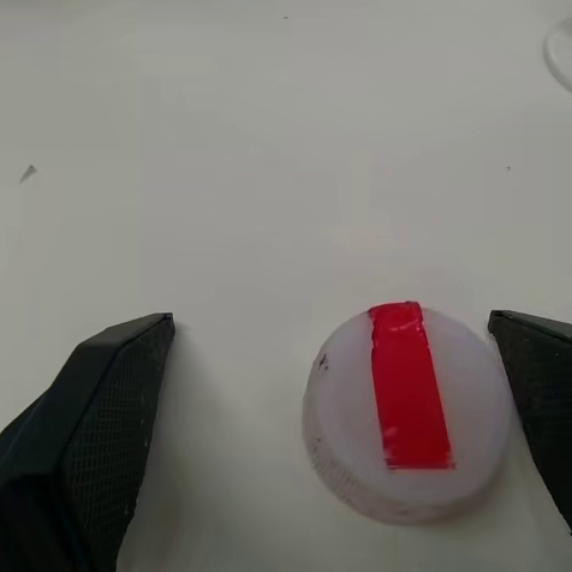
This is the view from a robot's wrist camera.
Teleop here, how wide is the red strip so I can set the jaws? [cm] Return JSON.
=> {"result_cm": 1.1}
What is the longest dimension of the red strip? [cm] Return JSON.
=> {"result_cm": 2.9}
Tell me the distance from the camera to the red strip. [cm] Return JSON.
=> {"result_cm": 7.8}
